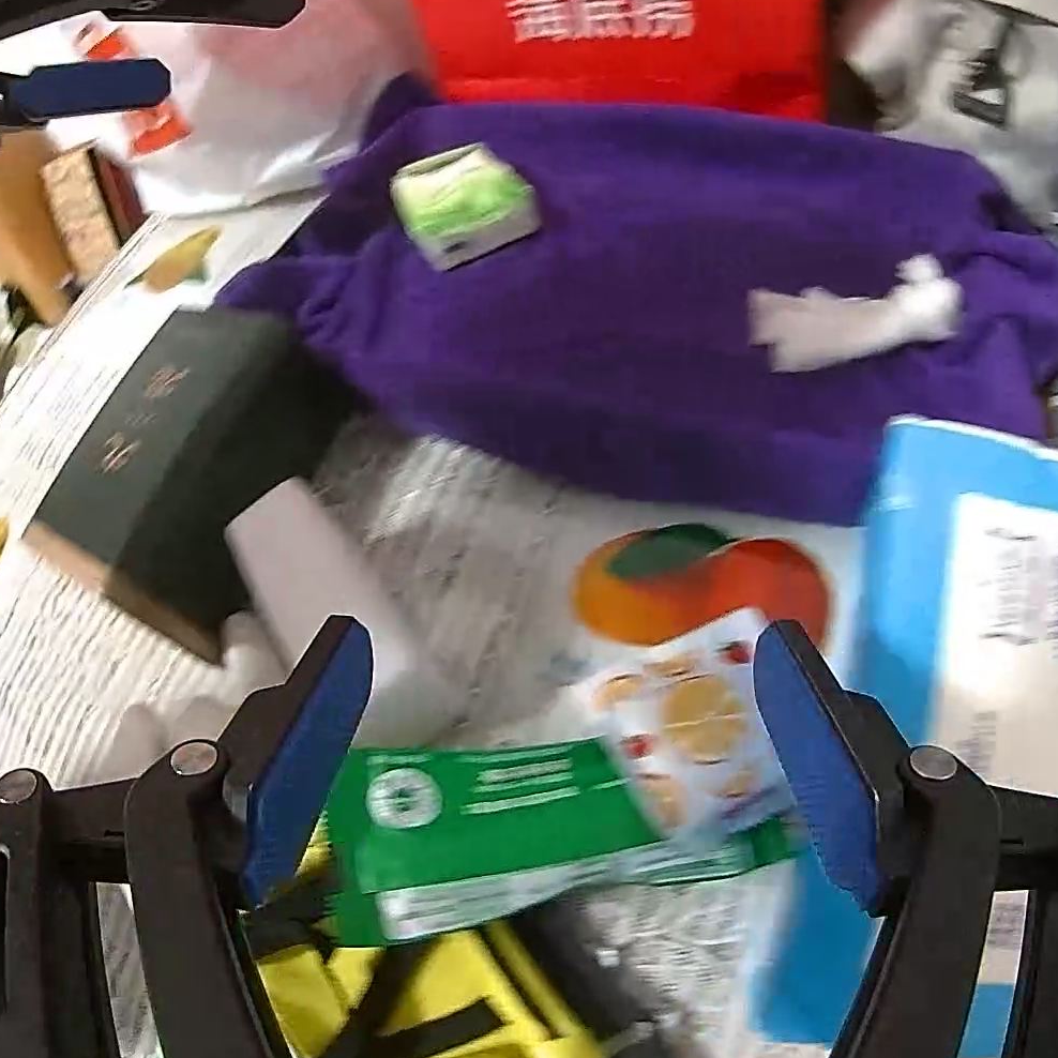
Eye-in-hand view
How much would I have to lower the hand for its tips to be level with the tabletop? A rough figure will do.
The tips are 7 centimetres up.
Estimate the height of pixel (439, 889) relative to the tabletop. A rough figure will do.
It's 4 centimetres up.
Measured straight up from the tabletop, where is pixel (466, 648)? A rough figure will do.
It's 0 centimetres up.
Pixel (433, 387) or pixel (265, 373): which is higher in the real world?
It's pixel (265, 373).
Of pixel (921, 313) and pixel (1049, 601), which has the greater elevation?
It's pixel (1049, 601).
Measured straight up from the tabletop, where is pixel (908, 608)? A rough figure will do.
Its height is 6 centimetres.
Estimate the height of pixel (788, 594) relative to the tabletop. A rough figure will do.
Its height is 0 centimetres.
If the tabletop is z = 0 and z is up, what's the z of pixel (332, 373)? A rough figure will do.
Its height is 3 centimetres.
